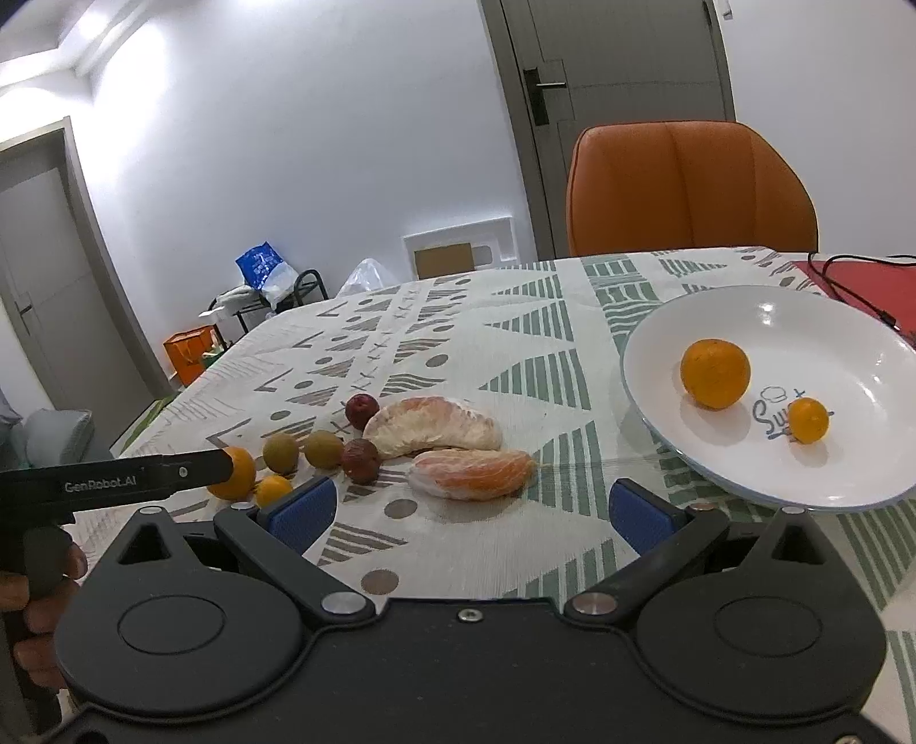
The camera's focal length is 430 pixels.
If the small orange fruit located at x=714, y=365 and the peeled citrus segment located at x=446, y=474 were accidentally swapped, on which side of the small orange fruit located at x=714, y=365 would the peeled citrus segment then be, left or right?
Right
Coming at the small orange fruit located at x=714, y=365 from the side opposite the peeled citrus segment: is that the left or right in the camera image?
Right
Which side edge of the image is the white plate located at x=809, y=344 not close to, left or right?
Left
